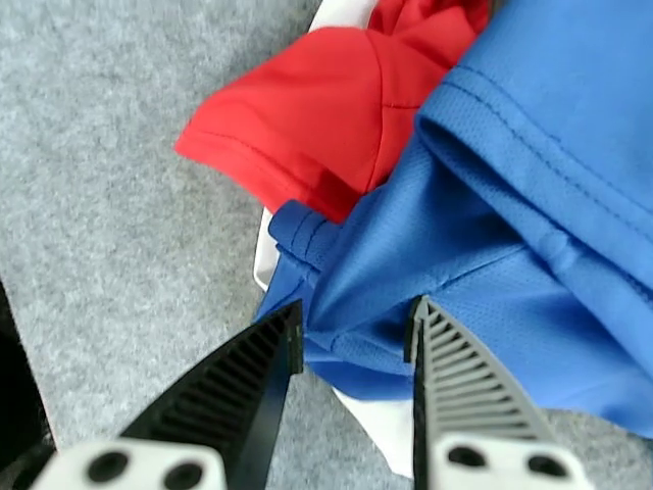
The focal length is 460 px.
[request] What distance separates the red shirt @ column 327, row 113 from the camera?
1: 30.4 cm 2: 17.7 cm
[reply] 2
[request] For point column 400, row 119 and point column 51, row 35, whose distance to the camera is larger?
1: point column 51, row 35 2: point column 400, row 119
[reply] 1
[request] I'm trying to figure out if point column 247, row 114 or point column 360, row 297 is closer to the camera. Which?
1: point column 247, row 114 2: point column 360, row 297
[reply] 2
[request] what's the real distance the red shirt @ column 327, row 113 to point column 247, row 114
1: 13.2 cm 2: 6.4 cm 3: 3.1 cm
[reply] 3
[request] Find the depth of point column 348, row 131.
1: 37.4 cm 2: 17.8 cm 3: 78.8 cm 4: 8.5 cm
[reply] 2
[request] Work out how far point column 26, row 165 is from the camera's viewpoint.
1: 4.1 cm 2: 12.2 cm 3: 7.1 cm 4: 21.1 cm
[reply] 4
[request] How far away does point column 113, row 316 sit from the point where this was shot?
1: 21.5 cm 2: 13.6 cm 3: 33.9 cm
[reply] 1
